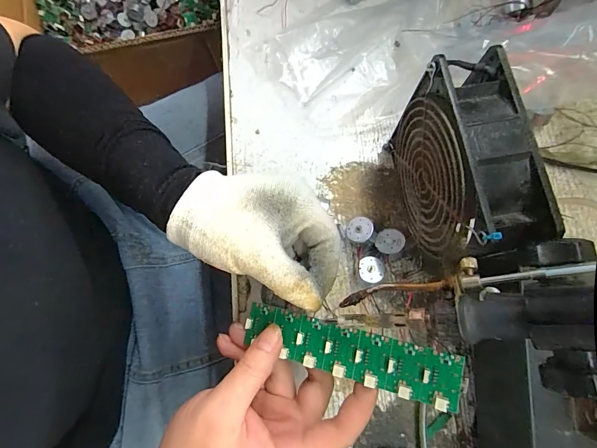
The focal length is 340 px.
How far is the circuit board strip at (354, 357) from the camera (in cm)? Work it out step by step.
Edges: (244, 328), (462, 386)
Actual size ≈ 14.4 cm
Size in pixels = √((462 - 244)² + (386 - 328)²) = 226 px
Distance from the camera = focal length × actual size / size in pixels = 340 × 14.4 / 226 = 21.7 cm
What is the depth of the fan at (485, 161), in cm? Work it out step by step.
Edges: (439, 54), (507, 258)
Actual size ≈ 15.5 cm
Size in pixels = √((507 - 439)² + (258 - 54)²) = 215 px
Distance from the camera = focal length × actual size / size in pixels = 340 × 15.5 / 215 = 24.5 cm
